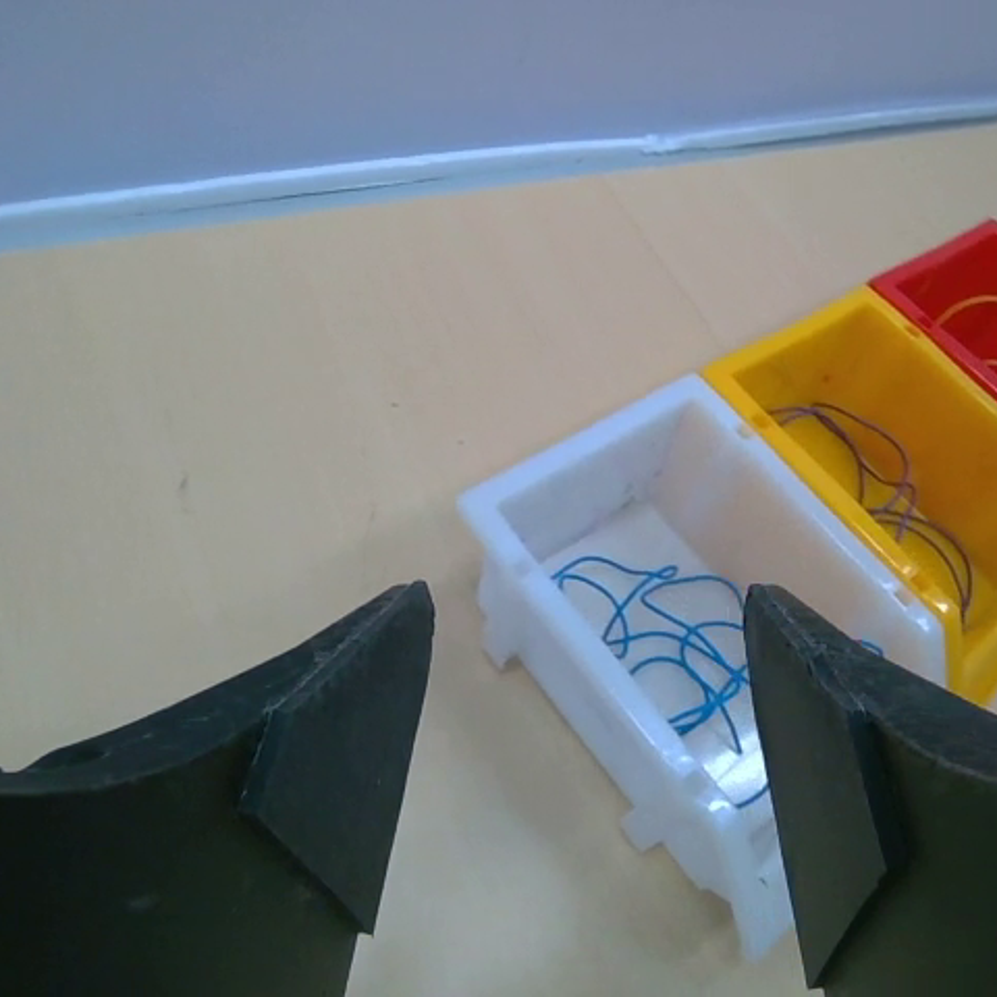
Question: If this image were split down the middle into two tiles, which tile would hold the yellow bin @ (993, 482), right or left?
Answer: Right.

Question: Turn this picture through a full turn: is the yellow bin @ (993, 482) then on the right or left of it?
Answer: Right.

